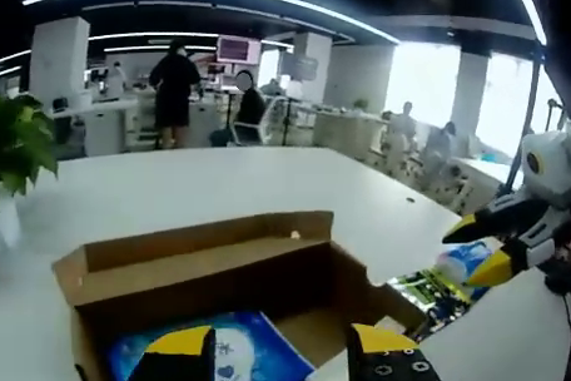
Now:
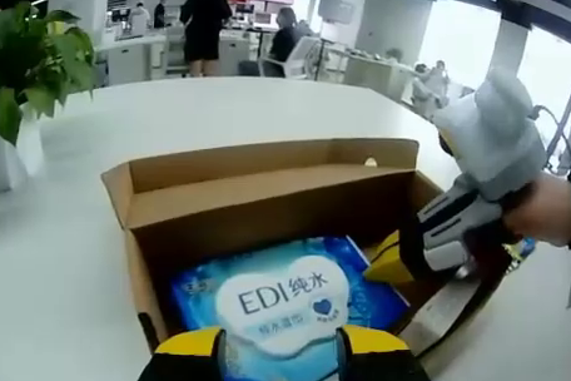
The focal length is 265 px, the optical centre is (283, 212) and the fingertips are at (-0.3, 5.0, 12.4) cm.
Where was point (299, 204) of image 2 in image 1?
[223, 281]
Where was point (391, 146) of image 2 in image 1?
[311, 218]
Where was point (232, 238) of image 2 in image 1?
[160, 312]
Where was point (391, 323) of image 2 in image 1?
out of view
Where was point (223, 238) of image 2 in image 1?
[153, 312]
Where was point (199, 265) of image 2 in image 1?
[134, 334]
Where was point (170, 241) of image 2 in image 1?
[109, 314]
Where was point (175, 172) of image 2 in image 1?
[120, 254]
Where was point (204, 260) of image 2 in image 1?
[137, 330]
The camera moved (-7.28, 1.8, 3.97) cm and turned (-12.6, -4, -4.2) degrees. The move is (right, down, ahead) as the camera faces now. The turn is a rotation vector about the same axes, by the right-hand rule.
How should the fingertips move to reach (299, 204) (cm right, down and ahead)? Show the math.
In image 1: (223, 281)
Lens distortion: too large to triangulate
Estimated depth: about 21.2 cm
Right of the camera = (x - centre x) * depth / focal length = (299 - 283) * 21.2 / 265 = 1.3 cm
Down from the camera = (y - centre y) * depth / focal length = (204 - 212) * 21.2 / 265 = -0.6 cm
From the fingertips = (right, down, depth) - fingertips = (1.3, -0.6, 21.2) - (-0.3, 5.0, 12.4) = (1.6, -5.6, 8.8) cm
Between the fingers? no
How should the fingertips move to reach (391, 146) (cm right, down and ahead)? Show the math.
In image 1: (311, 218)
Lens distortion: too large to triangulate
Estimated depth: about 31.1 cm
Right of the camera: about 13.7 cm
Down from the camera: about -8.4 cm
From the fingertips = (right, down, depth) - fingertips = (13.7, -8.4, 31.1) - (-0.3, 5.0, 12.4) = (14.0, -13.4, 18.7) cm
Between the fingers? no
